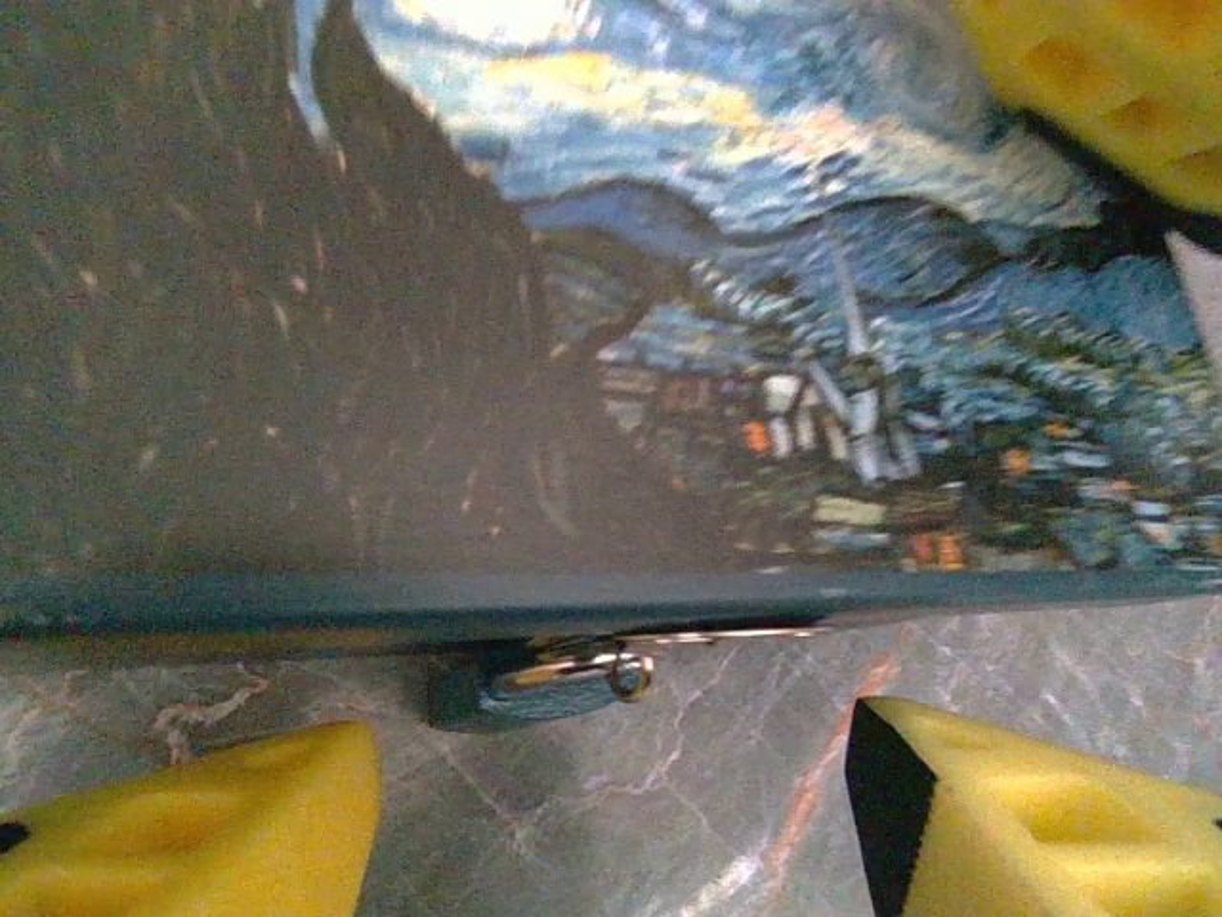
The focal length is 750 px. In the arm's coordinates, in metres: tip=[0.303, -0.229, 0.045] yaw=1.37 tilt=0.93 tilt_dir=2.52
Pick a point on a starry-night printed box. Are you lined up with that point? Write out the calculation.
Starry-night printed box: at (764, 344)
Spot straight below the gripper: (511, 740)
Gap right in the picture ~ -0.004 m
Gap up in the picture ~ 0.034 m
Picture right, in the arm's axes = (cos(yaw), sin(yaw)) = (cos(1.37), sin(1.37)) = (0.199, 0.980)
Picture up, in the arm's axes = (-sin(yaw), cos(yaw)) = (-0.980, 0.199)
Move = gap right * picture right + gap up * picture up = -0.004 * (0.199, 0.980) + 0.034 * (-0.980, 0.199) = (-0.034, 0.003) m
Goal = tip + move = (0.303, -0.229) + (-0.034, 0.003) = (0.269, -0.226) m
Distance to move = sqrt((-0.034)**2 + 0.003**2) = 0.034 m
Lined up (within 0.02 m)? 0.034 >= 0.02, so no
